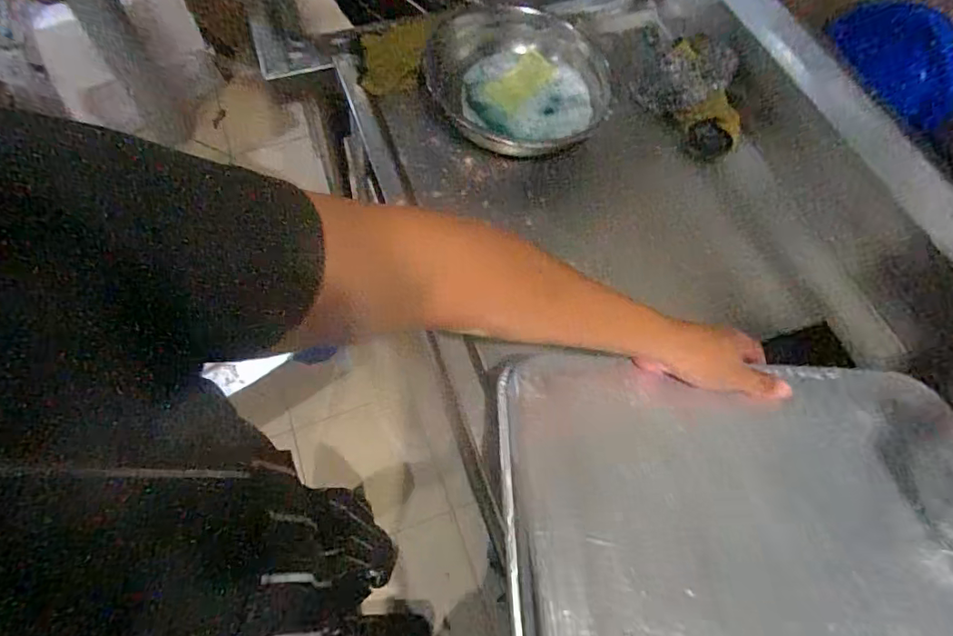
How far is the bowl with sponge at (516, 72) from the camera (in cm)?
71.0
